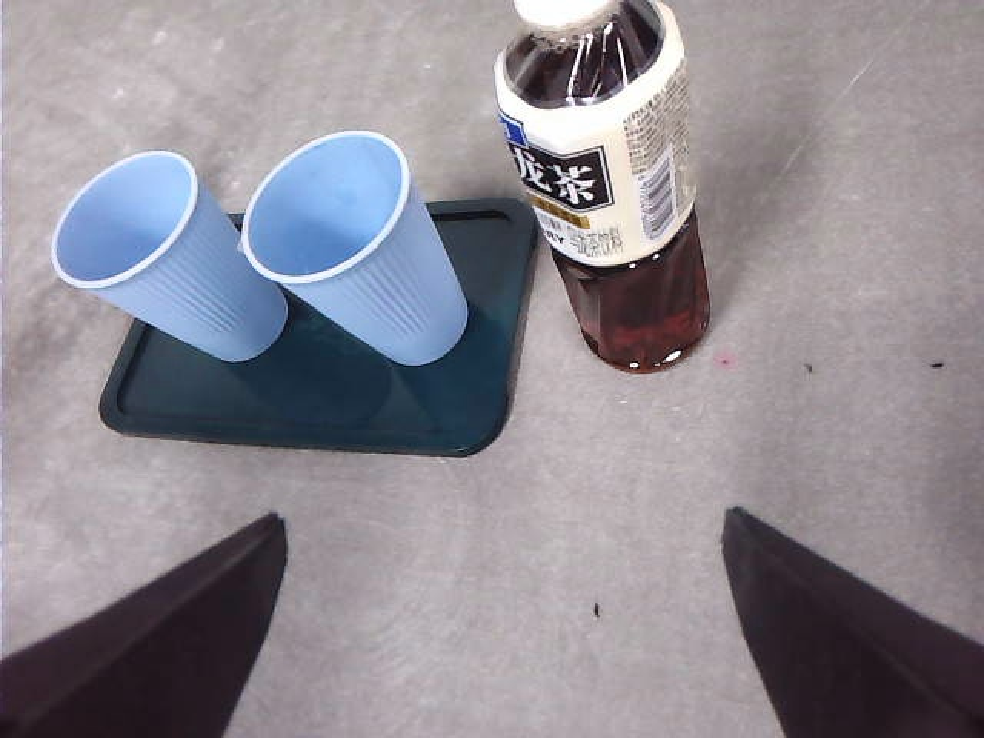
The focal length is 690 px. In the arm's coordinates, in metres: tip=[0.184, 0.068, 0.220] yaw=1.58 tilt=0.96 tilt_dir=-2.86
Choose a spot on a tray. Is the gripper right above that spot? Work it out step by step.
Tray: at (308, 406)
Spot straight below the gripper: (676, 676)
Gap right in the picture ≈ -0.185 m
Gap up in the picture ≈ 0.144 m
Picture right, in the arm's axes = (cos(yaw), sin(yaw)) = (cos(1.58), sin(1.58)) = (-0.009, 1.000)
Picture up, in the arm's axes = (-sin(yaw), cos(yaw)) = (-1.000, -0.009)
Move = gap right · picture right + gap up · picture up = -0.185 · (-0.009, 1.000) + 0.144 · (-1.000, -0.009) = (-0.142, -0.186) m
Target = tip + move = (0.184, 0.068) + (-0.142, -0.186) = (0.042, -0.118) m
Length of the move = √((-0.142)² + (-0.186)²) = 0.234 m
Lined up (within 0.02 m)? 0.234 ≥ 0.02, so no
